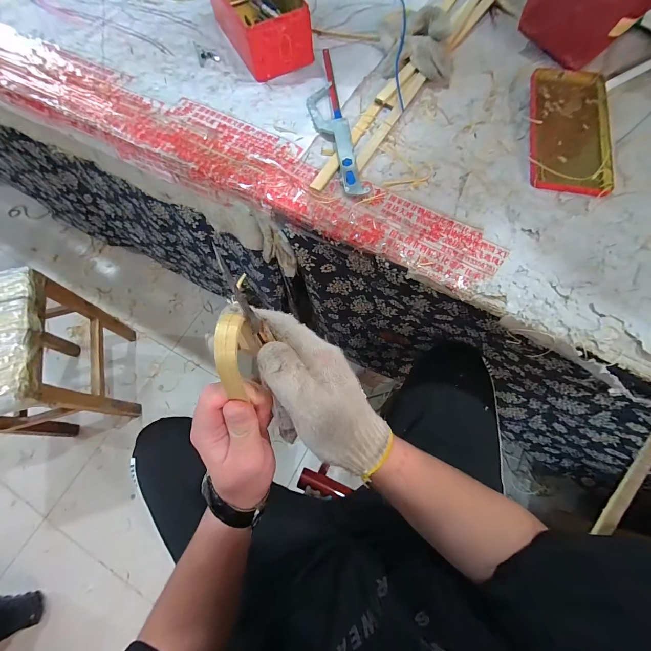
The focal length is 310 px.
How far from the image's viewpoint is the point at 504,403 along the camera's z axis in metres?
0.726

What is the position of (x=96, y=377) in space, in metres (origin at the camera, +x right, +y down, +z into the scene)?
(-0.669, 0.153, 0.899)

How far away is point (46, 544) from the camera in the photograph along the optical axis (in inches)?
35.80

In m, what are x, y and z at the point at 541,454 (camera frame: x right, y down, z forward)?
(0.579, 0.347, 0.826)

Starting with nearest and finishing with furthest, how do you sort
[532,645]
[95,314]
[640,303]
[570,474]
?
1. [532,645]
2. [640,303]
3. [570,474]
4. [95,314]

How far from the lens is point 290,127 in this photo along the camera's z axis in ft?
1.589

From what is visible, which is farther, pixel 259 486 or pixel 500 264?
pixel 500 264

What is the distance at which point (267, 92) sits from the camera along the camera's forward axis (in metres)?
0.519

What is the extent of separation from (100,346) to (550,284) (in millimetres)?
1108

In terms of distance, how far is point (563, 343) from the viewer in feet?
1.221

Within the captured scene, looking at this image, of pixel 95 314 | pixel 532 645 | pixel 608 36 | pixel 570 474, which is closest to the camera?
pixel 532 645

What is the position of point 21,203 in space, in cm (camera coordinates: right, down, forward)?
(-137.1, -55.1, 139.1)

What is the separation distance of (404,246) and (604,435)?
55.5 centimetres

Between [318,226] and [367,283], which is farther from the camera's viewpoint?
[367,283]

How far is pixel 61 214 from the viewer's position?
1.215 meters

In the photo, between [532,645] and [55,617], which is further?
[55,617]

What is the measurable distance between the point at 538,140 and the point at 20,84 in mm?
877

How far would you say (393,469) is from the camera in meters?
0.258

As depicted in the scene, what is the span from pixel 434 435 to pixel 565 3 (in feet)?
2.375

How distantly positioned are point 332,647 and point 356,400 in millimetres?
284

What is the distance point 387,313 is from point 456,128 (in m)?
0.334

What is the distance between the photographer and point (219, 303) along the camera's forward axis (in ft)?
3.961

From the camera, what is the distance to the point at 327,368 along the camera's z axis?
0.755ft
